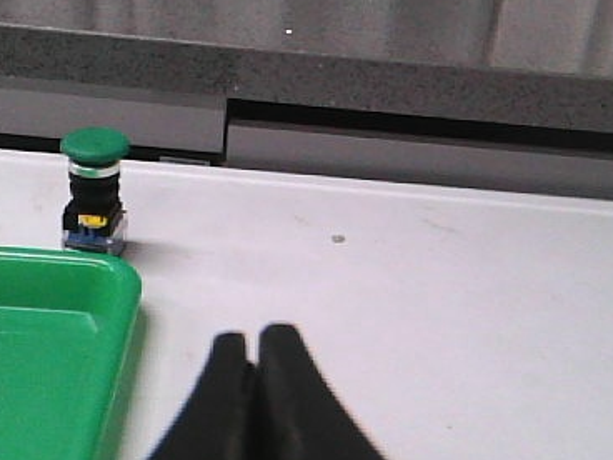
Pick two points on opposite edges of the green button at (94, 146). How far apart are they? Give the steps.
True span ≈ 3.8 cm
Endpoints: (60, 146), (129, 146)
Span in the image = 129 - 60 = 69 px
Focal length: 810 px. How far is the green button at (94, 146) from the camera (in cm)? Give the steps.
Depth = focal length · true span / span in the image = 810 · 3.8 / 69 = 44.6 cm
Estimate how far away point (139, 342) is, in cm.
43.1
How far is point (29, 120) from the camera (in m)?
0.62
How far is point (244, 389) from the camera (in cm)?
9.4
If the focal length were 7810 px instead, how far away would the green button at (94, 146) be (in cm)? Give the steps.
Depth = focal length · true span / span in the image = 7810 · 3.8 / 69 = 430.1 cm
